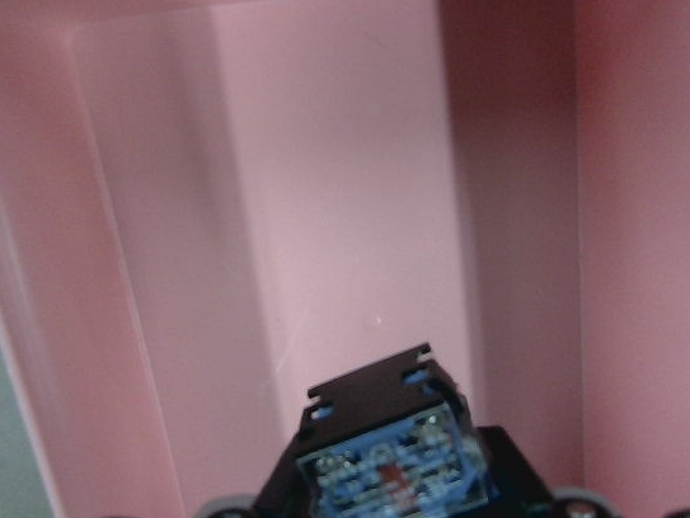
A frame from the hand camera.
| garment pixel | not found |
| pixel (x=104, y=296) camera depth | 25 cm |
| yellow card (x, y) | yellow card not found |
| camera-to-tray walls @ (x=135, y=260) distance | 27 cm |
